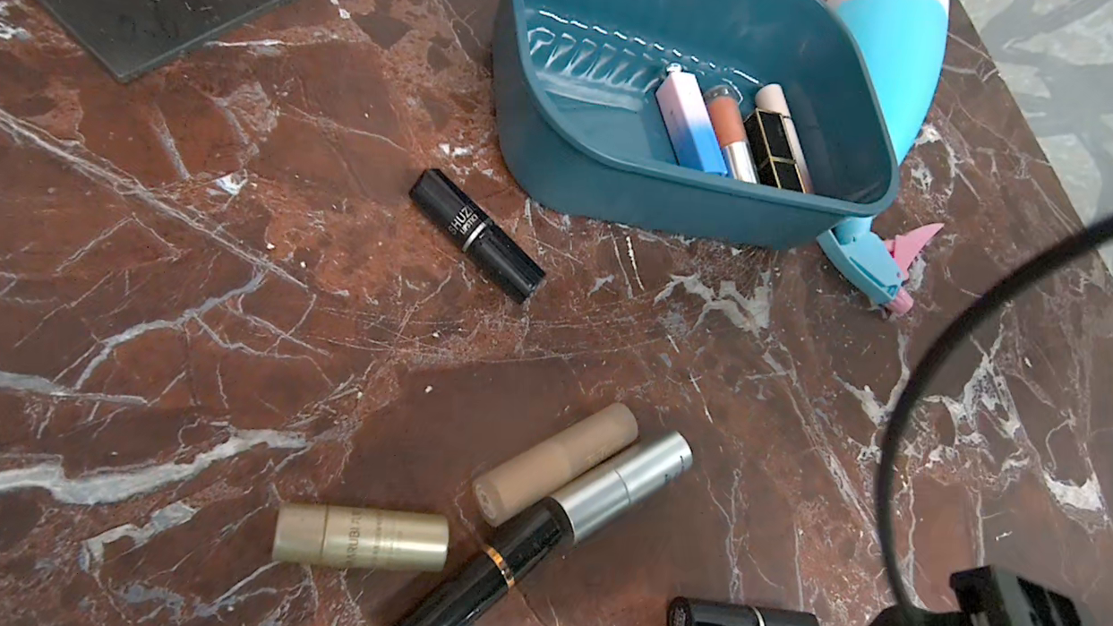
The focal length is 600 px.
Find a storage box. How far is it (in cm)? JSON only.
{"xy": [600, 202], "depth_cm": 31.5}
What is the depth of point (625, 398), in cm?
31.4
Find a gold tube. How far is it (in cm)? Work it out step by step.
Pixel: (358, 536)
Edges: (275, 532), (448, 545)
Size in pixels = √((448 - 275)² + (545 - 532)²) = 173 px
True size ≈ 6.3 cm
Distance from the camera = focal length · true size / size in pixels = 600 · 6.3 / 173 = 21.8 cm
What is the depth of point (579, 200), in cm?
31.4
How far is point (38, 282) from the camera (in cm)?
22.9
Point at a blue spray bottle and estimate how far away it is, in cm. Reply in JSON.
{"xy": [894, 54], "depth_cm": 39.9}
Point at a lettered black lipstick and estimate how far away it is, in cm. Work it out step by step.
Pixel: (476, 236)
Edges: (418, 177), (534, 291)
Size in pixels = √((534 - 418)² + (291 - 177)²) = 163 px
True size ≈ 7.6 cm
Distance from the camera = focal length · true size / size in pixels = 600 · 7.6 / 163 = 28.0 cm
